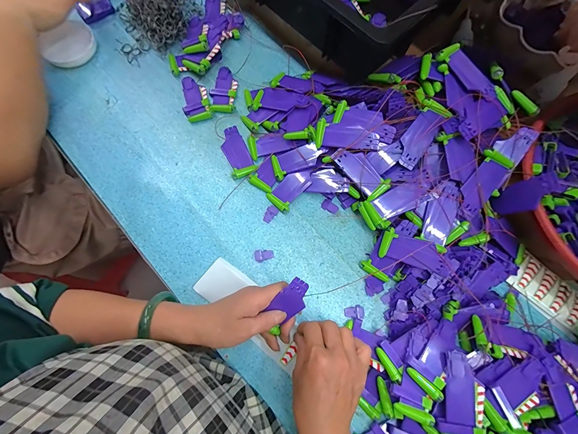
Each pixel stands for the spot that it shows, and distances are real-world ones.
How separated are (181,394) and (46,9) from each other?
22.47 inches

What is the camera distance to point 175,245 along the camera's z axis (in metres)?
0.390

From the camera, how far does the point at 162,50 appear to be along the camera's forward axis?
1.572 feet

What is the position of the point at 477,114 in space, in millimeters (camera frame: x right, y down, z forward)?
(240, -131, 337)

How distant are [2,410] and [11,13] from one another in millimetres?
484

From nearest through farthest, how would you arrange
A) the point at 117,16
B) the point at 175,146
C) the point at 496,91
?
the point at 496,91, the point at 175,146, the point at 117,16

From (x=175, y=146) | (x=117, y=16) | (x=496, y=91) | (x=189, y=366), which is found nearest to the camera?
(x=189, y=366)

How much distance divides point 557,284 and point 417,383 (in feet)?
0.859

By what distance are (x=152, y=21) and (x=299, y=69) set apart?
26.0 centimetres

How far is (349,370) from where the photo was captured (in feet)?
0.940

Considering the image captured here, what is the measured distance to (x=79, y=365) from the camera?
21.4cm

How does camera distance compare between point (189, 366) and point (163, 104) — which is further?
point (163, 104)

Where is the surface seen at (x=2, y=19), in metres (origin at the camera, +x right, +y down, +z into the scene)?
(-0.384, -0.265, 0.355)

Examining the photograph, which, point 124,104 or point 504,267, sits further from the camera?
point 124,104

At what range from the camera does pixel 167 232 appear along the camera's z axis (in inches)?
15.53

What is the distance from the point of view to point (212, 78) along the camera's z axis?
46.2 cm

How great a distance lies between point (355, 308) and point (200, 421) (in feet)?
0.752

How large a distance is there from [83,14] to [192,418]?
2.191 feet

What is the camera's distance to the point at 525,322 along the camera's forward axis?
35.3 cm

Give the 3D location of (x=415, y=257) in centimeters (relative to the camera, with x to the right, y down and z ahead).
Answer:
(17.0, 5.4, 35.7)

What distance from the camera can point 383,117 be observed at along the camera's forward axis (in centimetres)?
37.2

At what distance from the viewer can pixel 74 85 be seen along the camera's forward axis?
46.2 cm
